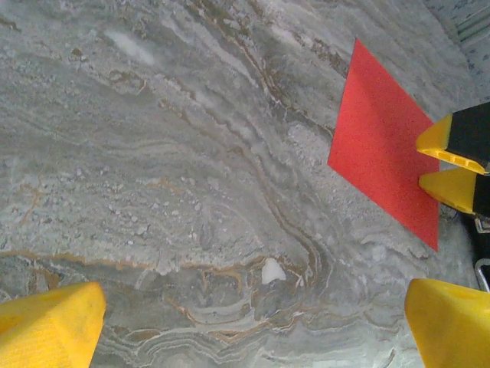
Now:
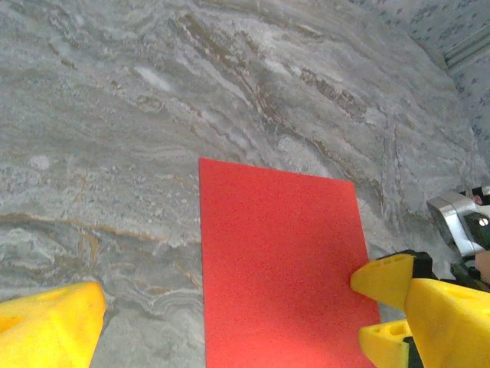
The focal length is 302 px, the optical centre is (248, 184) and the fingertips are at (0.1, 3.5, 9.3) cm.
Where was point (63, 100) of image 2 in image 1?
[1, 77]
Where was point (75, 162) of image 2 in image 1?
[22, 166]
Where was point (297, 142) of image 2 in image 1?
[309, 130]
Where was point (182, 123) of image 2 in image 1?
[171, 108]
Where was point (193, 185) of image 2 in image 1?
[186, 191]
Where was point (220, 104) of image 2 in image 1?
[219, 83]
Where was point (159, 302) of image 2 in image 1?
[145, 350]
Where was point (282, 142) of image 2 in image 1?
[293, 131]
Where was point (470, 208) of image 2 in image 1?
out of view
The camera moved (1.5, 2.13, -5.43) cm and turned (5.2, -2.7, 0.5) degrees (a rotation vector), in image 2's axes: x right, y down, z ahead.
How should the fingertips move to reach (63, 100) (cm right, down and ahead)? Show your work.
Same point in image 1: (1, 77)
Lens distortion: small
With the camera's turn undone = (1, 77) rotated by (-5.2, 2.7, -0.5) degrees = (29, 112)
Disparity in x = 29 - 63 = -34 px
Pixels from centre = 29 - 248 = -219 px
Depth = (focal length * move right - pixels from centre * move ahead) / disparity = (302 * 1.5 - (-219) * (-5.43)) / (-34) = (453 - 1189.17) / (-34) = -736.17 / (-34) = 21.7 cm
Right of the camera ≈ -13.5 cm
Down from the camera ≈ -6.1 cm
Offset = (right, down, depth) - fingertips = (-13.5, -6.1, 21.7) - (0.1, 3.5, 9.3) = (-13.6, -9.6, 12.4) cm
Between the fingers? no
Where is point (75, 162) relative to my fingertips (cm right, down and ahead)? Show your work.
Same point in image 1: (22, 166)
Lens distortion: small
With the camera's turn undone = (22, 166) rotated by (-5.2, 2.7, -0.5) degrees = (44, 195)
Disparity in y = 195 - 162 = 33 px
Pixels from centre = 195 - 184 = 11 px
Depth = (focal length * move down - pixels from centre * move ahead) / disparity = (302 * 2.13 - 11 * (-5.43)) / 33 = (643.26 - (-59.73)) / 33 = 702.99 / 33 = 21.3 cm
Right of the camera ≈ -12.4 cm
Down from the camera ≈ -1.6 cm
Offset = (right, down, depth) - fingertips = (-12.4, -1.6, 21.3) - (0.1, 3.5, 9.3) = (-12.5, -5.1, 12.0) cm
Between the fingers? no
